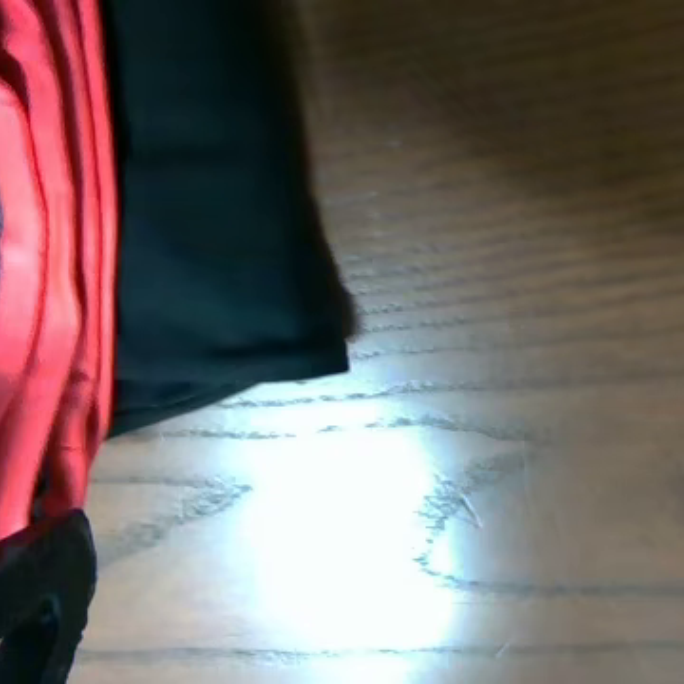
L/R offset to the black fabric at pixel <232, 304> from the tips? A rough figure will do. About 0.04 m to the left.
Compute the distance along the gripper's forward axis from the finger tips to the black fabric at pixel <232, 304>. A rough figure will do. 0.08 m.
